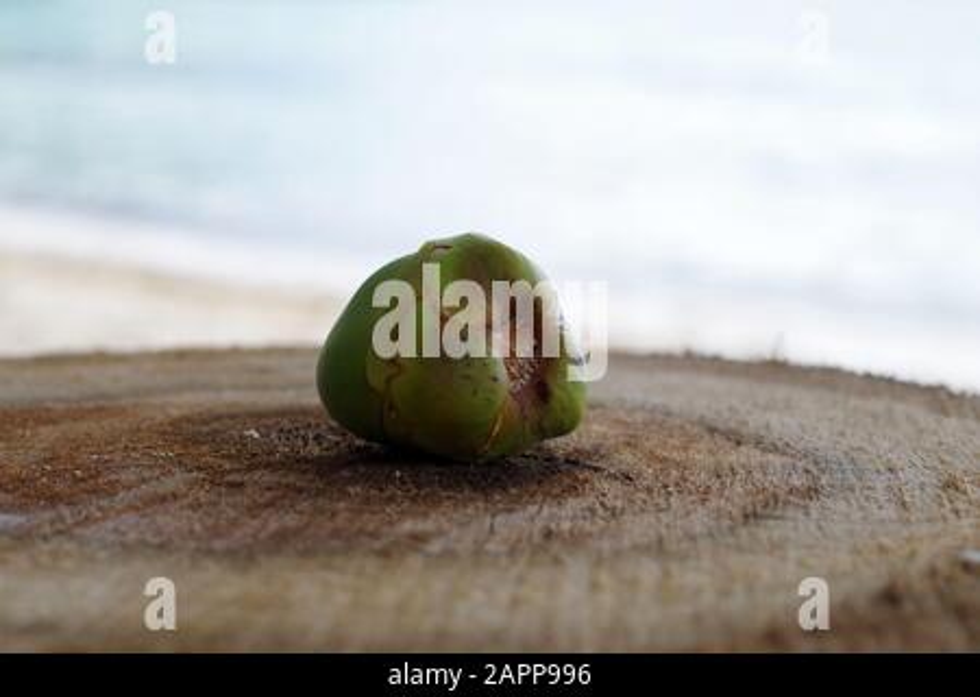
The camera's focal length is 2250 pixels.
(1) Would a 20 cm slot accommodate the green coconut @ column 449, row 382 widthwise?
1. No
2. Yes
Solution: 2.
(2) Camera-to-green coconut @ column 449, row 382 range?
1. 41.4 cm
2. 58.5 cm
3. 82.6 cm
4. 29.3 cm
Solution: 2.
